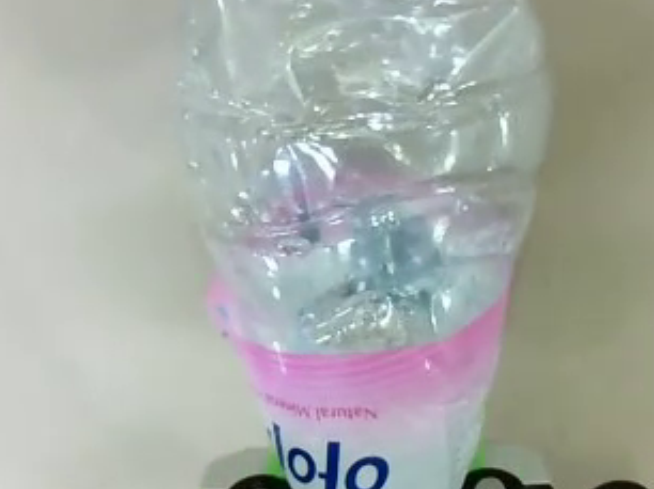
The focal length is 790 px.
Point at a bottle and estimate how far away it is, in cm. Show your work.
Pixel: (368, 103)
Edges: (214, 284), (507, 284)
Span in pixels = 507 - 214 = 293 px
Actual span ~ 3.8 cm
Depth = focal length * actual span / span in pixels = 790 * 3.8 / 293 = 10.2 cm
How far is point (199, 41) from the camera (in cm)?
10.1
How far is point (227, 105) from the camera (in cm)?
9.9
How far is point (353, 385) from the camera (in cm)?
9.6
